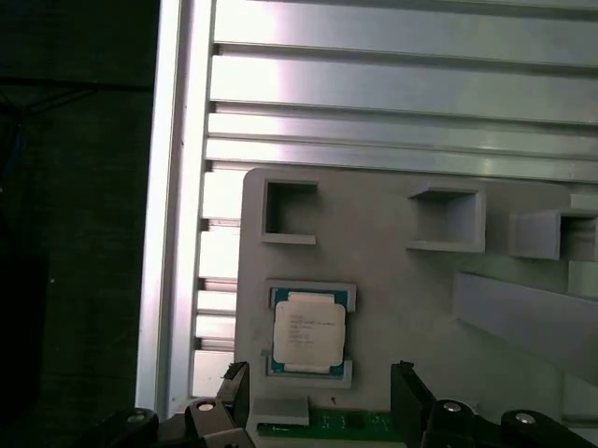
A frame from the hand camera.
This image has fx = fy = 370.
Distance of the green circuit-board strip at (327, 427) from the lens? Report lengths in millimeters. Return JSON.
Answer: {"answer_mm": 222}
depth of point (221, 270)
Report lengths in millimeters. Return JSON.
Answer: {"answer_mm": 248}
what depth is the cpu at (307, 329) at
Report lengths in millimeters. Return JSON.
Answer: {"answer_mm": 225}
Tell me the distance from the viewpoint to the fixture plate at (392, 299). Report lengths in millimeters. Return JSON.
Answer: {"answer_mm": 241}
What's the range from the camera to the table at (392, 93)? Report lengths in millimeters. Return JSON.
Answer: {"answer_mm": 249}
